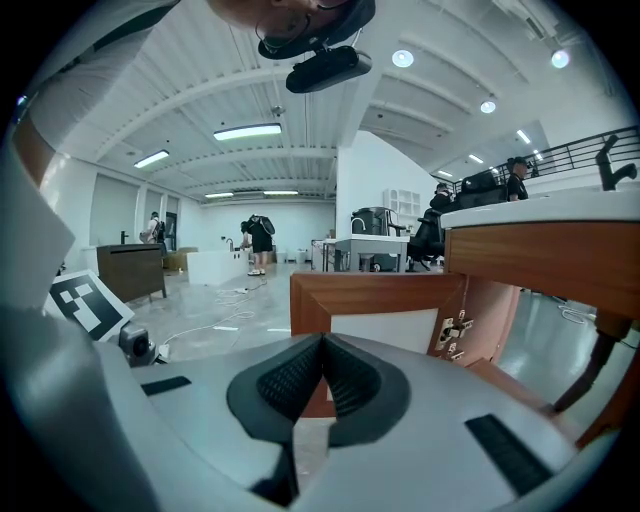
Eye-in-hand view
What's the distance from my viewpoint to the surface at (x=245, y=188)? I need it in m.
5.16 m
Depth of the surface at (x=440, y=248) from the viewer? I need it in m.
1.00 m
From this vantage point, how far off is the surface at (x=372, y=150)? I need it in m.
3.42 m
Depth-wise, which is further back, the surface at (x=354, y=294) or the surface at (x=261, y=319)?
the surface at (x=261, y=319)
